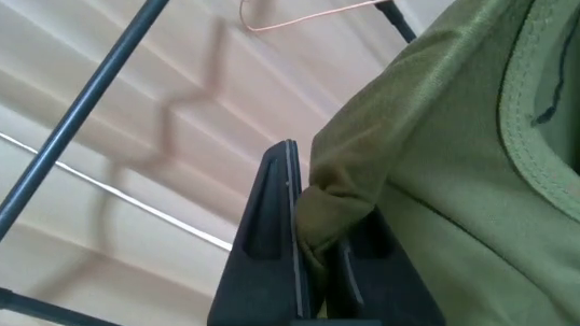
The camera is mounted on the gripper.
I want to know how far the spot at pixel x=142, y=13 is from the camera.
Answer:
0.451 meters
I want to know how far the spot at pixel x=109, y=26 is from the camera.
Answer:
0.613 meters
I want to know how far the spot at pixel x=181, y=251 is from the camera.
Answer:
0.725 meters
I want to know how far the spot at pixel x=196, y=150 is from the camera.
Answer:
0.722 meters
I want to know how far the spot at pixel x=125, y=256 is from the camera.
Answer:
0.687 meters
I want to know how far the spot at pixel x=211, y=241 is from the camera.
Answer:
0.742 meters
Along the viewing direction, how far away is the spot at pixel x=107, y=47?
Answer:
0.592 meters
